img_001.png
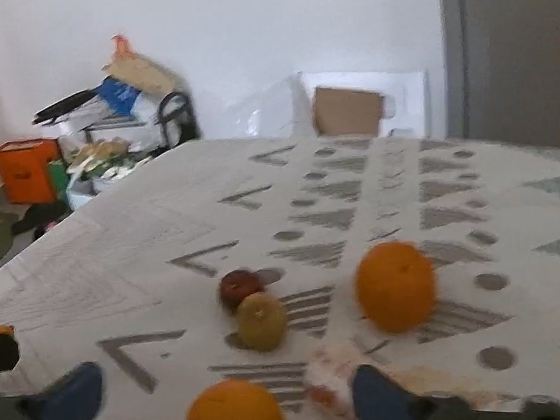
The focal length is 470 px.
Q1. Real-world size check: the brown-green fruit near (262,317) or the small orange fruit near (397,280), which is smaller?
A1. the brown-green fruit

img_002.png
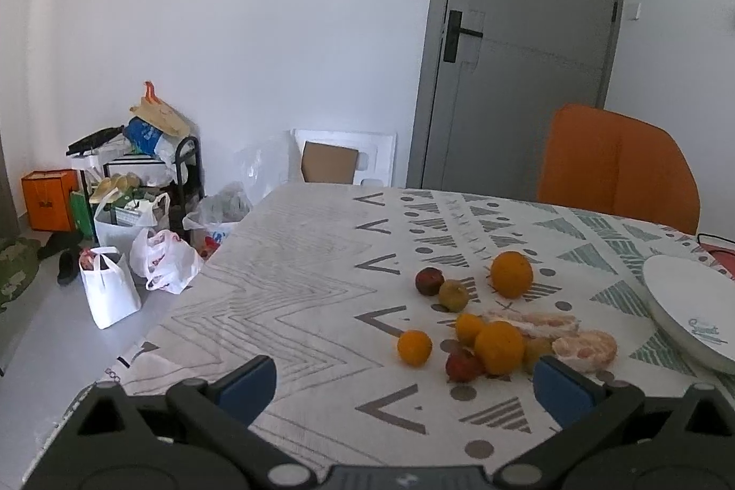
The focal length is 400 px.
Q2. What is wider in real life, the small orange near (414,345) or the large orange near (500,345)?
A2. the large orange

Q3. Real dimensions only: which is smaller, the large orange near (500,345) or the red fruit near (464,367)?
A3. the red fruit

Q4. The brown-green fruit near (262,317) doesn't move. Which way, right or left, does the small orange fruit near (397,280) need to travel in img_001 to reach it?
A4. left

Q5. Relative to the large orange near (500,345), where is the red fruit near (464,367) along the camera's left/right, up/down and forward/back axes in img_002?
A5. left 2.6 cm, down 1.4 cm, back 0.4 cm

